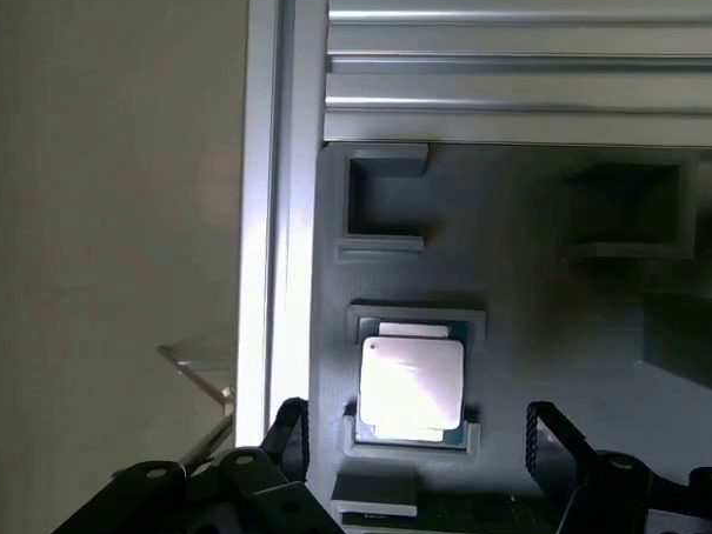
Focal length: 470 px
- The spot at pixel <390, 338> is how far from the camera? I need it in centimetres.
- about 18.6 centimetres
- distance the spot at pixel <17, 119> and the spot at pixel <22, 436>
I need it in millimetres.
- about 711 millimetres
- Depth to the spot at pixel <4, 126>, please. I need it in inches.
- about 40.7 inches
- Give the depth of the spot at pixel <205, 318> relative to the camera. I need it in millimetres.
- about 992 millimetres
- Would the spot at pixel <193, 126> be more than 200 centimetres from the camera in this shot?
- nope
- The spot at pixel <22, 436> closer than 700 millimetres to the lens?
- nope
